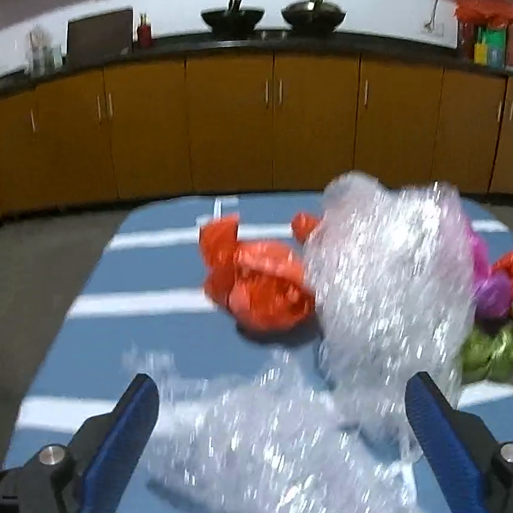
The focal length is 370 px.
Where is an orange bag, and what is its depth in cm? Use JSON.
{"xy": [253, 280], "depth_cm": 28.7}
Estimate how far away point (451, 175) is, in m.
1.761
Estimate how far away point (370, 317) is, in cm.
21.7
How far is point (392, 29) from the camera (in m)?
1.771
